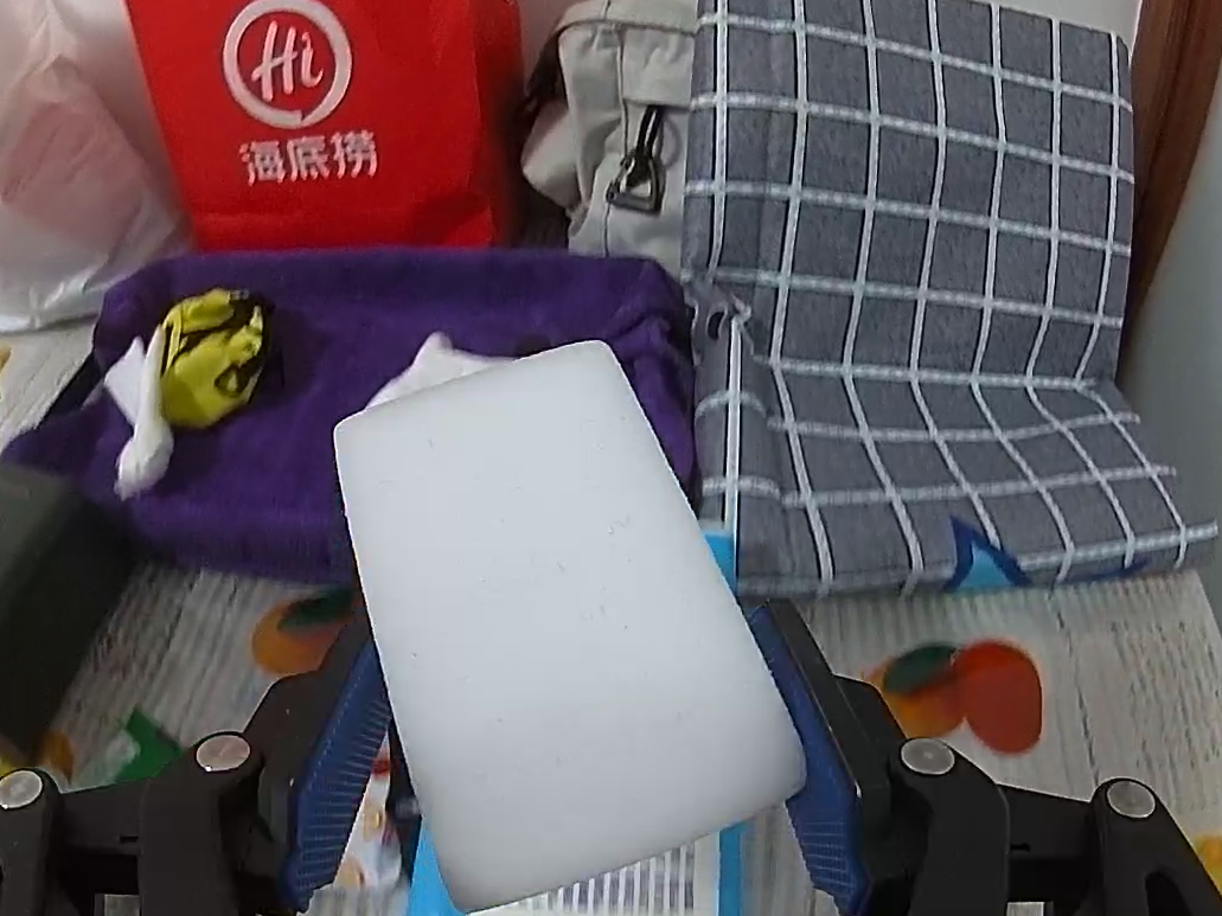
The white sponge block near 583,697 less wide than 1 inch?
No
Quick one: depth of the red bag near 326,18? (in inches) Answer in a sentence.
From the viewpoint of this photo, the red bag near 326,18 is 13.5 inches away.
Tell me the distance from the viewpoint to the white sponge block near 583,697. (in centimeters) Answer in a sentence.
The estimated depth of the white sponge block near 583,697 from the camera is 9.2 centimeters.
